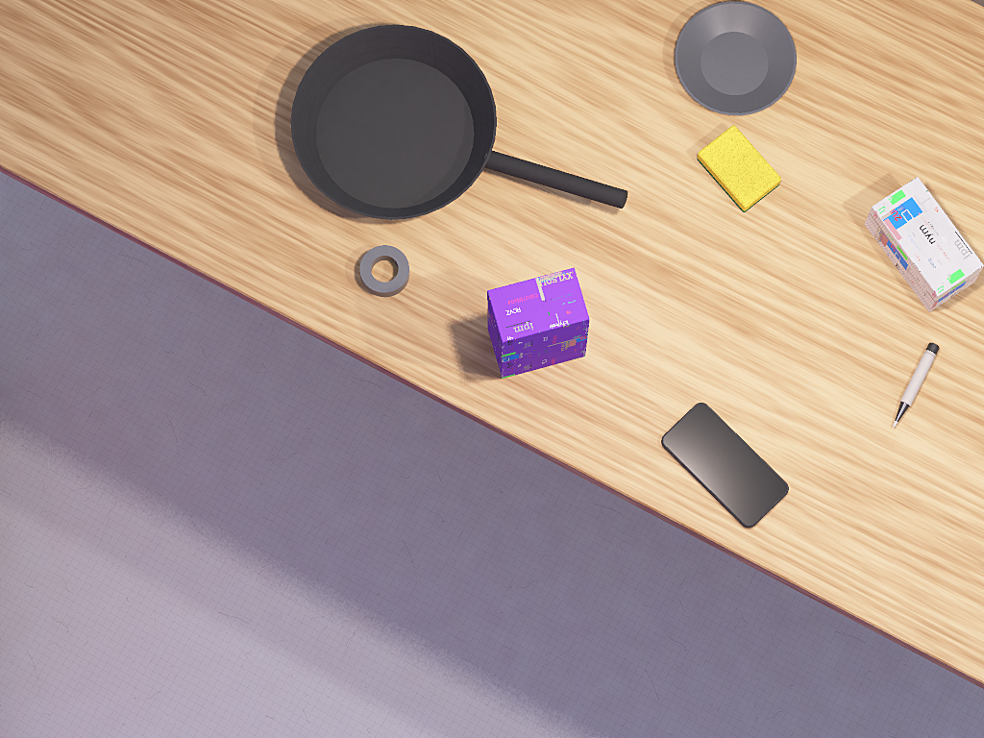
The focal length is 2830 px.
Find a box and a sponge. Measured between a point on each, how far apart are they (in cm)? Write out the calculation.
Box: pixel (923, 244), depth ≈ 322.6 cm
Sponge: pixel (738, 168), depth ≈ 329.7 cm
Offset across the image ≈ 22.5 cm
Depth offset = 329.7 − 322.6 = 7.1 cm
Total distance = √(offset across the image² + depth offset²) = √(22.5² + 7.1²) = 23.6 cm
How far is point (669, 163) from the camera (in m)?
3.324
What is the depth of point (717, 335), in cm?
327.2
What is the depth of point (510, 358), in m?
3.181
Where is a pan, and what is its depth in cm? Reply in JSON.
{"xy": [406, 126], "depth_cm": 333.2}
